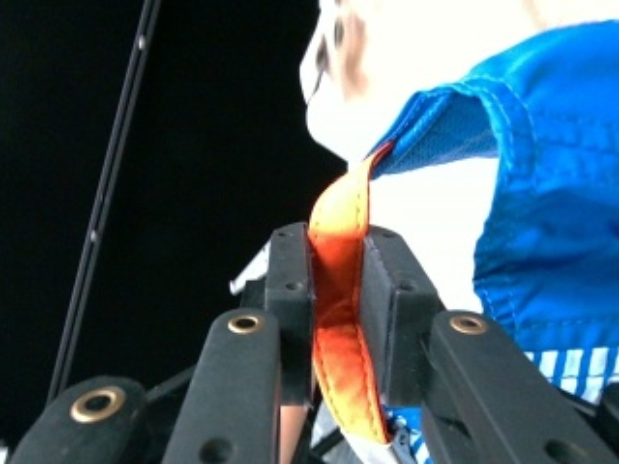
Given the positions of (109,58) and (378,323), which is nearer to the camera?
(378,323)

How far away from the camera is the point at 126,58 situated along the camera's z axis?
3.550ft

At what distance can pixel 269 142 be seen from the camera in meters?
1.272

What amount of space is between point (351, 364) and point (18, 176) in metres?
1.187

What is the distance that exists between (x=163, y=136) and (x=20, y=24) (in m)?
0.414

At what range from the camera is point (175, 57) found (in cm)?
113.0

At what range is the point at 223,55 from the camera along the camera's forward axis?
3.894ft

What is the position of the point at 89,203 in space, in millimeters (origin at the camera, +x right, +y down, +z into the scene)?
(-578, -74, 1087)

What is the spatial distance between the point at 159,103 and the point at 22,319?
0.671 meters

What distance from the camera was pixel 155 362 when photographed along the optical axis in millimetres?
1221

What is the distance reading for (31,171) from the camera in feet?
3.385

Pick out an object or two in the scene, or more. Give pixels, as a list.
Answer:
- blue fabric (585, 194)

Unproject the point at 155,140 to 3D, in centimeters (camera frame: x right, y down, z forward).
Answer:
(-42.0, -25.1, 113.4)

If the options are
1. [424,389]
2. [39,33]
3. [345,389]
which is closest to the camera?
[424,389]

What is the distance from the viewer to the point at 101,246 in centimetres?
110.7

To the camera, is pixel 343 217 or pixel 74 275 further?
pixel 74 275

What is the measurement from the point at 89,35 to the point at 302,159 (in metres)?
0.661

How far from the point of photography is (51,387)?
1.100 meters
